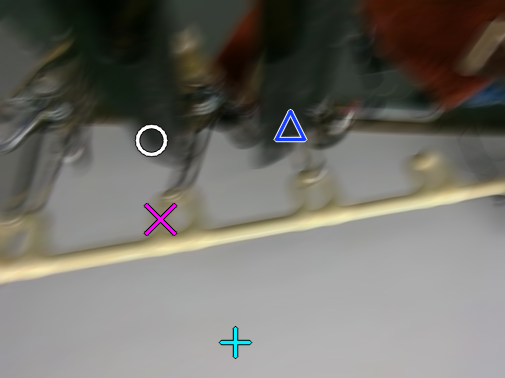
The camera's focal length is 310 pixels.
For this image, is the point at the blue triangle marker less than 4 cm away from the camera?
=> nope
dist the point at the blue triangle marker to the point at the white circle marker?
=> 3.8 cm
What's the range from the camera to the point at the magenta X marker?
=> 10.1 cm
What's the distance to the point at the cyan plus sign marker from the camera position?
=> 71.6 cm
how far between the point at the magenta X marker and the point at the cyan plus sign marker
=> 70.7 cm
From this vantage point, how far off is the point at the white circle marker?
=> 8.4 cm
